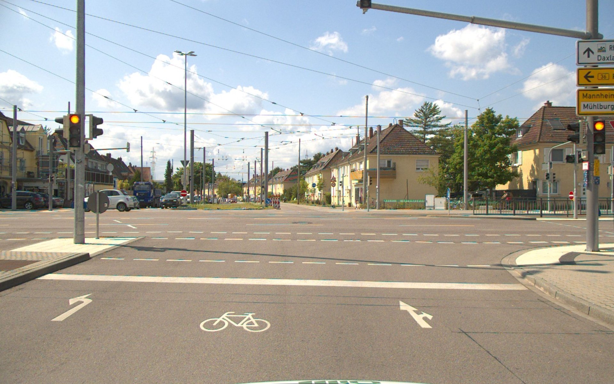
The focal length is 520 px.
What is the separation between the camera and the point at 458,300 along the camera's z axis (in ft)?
24.7

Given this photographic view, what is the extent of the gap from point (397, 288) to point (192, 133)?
178ft

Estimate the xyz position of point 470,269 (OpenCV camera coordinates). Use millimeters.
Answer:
(3236, 1566, 10520)

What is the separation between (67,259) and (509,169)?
45.2m

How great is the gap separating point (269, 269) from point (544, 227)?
13773mm

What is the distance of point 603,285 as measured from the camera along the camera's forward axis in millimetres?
8184

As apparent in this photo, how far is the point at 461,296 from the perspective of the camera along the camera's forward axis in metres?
7.84

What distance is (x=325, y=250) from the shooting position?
12.9 m

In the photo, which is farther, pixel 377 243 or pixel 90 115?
pixel 377 243

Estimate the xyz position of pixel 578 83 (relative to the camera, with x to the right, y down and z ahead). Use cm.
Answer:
(668, -251, 1292)

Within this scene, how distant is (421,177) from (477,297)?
146 feet

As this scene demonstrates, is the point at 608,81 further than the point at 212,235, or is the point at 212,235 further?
the point at 212,235

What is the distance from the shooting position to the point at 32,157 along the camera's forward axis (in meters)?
60.9

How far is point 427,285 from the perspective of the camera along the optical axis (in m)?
8.63

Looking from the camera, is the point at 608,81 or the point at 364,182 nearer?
the point at 608,81

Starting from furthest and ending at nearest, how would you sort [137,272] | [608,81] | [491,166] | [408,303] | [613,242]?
1. [491,166]
2. [613,242]
3. [608,81]
4. [137,272]
5. [408,303]

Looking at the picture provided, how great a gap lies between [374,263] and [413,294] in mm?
3087

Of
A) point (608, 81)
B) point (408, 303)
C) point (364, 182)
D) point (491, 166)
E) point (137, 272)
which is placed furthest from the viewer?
point (364, 182)

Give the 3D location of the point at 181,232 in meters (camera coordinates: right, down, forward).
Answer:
(-4.14, 1.33, 16.44)

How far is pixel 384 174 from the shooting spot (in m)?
62.2

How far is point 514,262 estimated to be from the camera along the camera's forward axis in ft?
36.9

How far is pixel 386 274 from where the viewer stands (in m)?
9.68

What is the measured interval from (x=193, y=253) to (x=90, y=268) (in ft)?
9.28
